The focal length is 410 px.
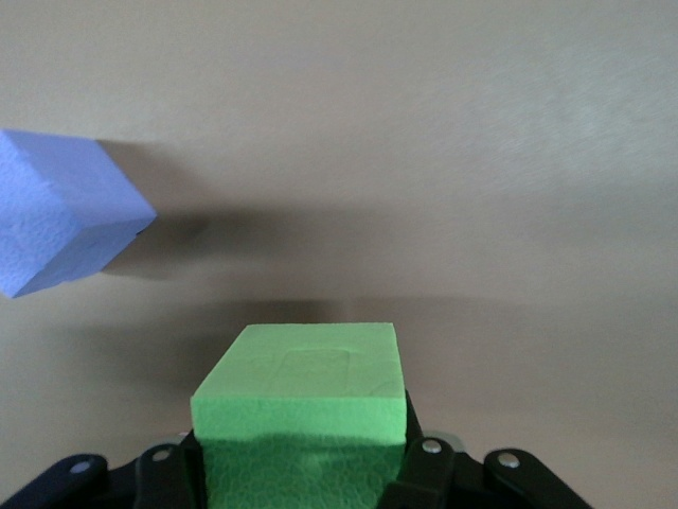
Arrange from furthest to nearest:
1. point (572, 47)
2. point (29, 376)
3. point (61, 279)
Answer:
1. point (29, 376)
2. point (61, 279)
3. point (572, 47)

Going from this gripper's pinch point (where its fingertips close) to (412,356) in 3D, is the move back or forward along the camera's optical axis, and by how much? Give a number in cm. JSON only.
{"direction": "forward", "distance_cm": 7.4}

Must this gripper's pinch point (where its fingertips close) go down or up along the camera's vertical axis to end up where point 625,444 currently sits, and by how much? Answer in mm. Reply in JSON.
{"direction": "down", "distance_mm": 47}

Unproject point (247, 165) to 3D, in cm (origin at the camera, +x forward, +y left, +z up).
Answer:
(23.0, 5.3, 5.1)

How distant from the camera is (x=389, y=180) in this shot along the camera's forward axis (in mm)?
221

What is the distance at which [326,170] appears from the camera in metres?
0.22

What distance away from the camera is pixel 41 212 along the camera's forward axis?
186mm

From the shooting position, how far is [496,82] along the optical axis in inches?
8.03

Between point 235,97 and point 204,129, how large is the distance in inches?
1.00

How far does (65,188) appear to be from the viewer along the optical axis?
19.2 cm

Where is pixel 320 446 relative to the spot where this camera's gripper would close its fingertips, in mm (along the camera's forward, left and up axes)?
(-52, -5, 7)

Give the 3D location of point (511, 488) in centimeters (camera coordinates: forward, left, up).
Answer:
(9.5, -4.0, -5.4)

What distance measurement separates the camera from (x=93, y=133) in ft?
0.79

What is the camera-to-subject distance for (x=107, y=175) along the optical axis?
0.748ft

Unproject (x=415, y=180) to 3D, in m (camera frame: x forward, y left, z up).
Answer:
(0.219, -0.040, 0.040)

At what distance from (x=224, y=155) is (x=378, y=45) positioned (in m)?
0.10

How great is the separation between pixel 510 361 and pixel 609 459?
8.3 centimetres

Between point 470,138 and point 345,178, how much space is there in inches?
2.69

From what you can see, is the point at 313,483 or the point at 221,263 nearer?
the point at 313,483

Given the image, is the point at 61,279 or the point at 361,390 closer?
the point at 361,390

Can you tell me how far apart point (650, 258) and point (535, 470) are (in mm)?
165

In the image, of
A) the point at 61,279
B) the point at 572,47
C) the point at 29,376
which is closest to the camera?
the point at 572,47

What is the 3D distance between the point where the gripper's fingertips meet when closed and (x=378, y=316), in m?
0.08

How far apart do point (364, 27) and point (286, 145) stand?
7.2cm

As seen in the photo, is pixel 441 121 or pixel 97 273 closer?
pixel 441 121

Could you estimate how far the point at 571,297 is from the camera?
21.9 cm

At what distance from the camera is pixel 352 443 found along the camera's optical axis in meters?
0.11
